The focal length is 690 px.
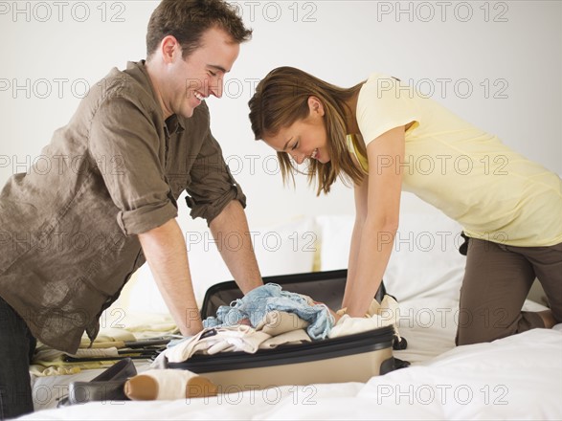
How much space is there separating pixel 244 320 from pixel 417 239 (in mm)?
1191

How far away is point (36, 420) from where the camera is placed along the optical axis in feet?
3.85

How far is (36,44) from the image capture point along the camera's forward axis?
10.2 ft

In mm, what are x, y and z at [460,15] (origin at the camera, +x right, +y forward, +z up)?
(779, 2968, 844)

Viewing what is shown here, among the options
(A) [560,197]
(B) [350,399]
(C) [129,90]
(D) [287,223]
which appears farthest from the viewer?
(D) [287,223]

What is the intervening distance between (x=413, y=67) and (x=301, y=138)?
1394 mm

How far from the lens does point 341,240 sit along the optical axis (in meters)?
2.69

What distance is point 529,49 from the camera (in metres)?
2.95

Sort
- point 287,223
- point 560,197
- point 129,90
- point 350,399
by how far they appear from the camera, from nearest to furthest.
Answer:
point 350,399 < point 129,90 < point 560,197 < point 287,223

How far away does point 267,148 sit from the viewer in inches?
121

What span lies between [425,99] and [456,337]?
73cm

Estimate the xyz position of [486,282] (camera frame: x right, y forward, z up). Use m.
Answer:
(0.63, 2.09, -0.22)

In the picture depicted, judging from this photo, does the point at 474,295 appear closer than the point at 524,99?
Yes

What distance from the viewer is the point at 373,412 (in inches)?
45.5

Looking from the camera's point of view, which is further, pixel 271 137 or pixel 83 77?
pixel 83 77

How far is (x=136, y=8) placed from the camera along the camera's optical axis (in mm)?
3069

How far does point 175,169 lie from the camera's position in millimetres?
1925

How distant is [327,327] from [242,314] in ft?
0.78

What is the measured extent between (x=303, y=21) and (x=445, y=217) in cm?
108

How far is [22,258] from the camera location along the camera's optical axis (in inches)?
64.2

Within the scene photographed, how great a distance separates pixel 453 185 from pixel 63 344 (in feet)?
3.62

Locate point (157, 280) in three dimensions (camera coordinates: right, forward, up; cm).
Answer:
(-28, 153, -16)

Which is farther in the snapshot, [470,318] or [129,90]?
[470,318]
